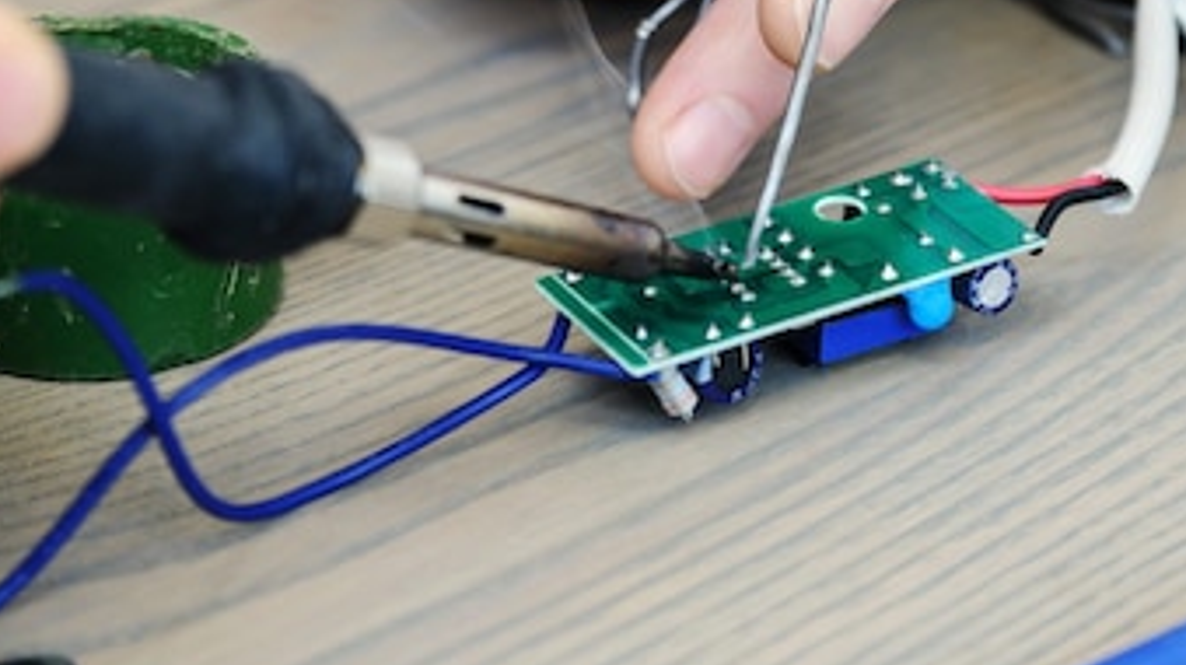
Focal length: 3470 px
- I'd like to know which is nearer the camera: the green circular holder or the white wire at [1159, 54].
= green circular holder
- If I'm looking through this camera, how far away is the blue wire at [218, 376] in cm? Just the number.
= 45.3
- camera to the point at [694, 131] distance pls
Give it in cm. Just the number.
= 51.5
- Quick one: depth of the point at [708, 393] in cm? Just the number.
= 48.5
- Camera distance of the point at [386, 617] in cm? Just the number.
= 44.9
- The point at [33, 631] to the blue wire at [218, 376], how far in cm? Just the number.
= 4.0
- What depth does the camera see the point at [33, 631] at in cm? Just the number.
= 44.5
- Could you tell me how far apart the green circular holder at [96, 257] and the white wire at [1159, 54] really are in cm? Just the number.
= 17.4
